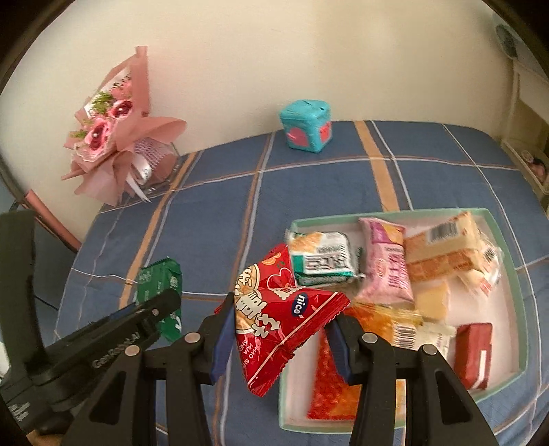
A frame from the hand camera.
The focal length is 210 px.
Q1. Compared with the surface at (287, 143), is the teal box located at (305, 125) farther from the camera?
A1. No.

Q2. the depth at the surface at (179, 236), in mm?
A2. About 335 millimetres.

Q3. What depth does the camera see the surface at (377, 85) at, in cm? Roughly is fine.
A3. About 33 centimetres.

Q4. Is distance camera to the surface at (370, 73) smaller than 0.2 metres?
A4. No.

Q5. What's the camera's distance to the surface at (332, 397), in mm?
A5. About 149 millimetres.

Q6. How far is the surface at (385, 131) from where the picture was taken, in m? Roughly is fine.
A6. About 0.36 metres.

